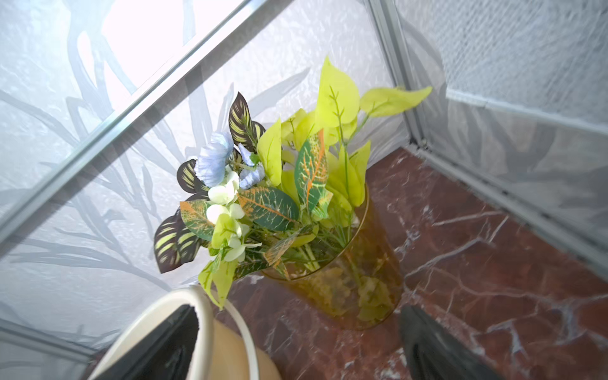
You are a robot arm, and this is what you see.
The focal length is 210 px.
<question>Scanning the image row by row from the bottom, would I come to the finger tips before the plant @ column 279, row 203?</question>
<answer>yes</answer>
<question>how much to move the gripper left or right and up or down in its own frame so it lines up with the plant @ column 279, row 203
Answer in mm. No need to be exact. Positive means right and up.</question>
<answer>[-21, -26]</answer>
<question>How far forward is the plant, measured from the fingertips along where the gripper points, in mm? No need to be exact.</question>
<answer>138</answer>
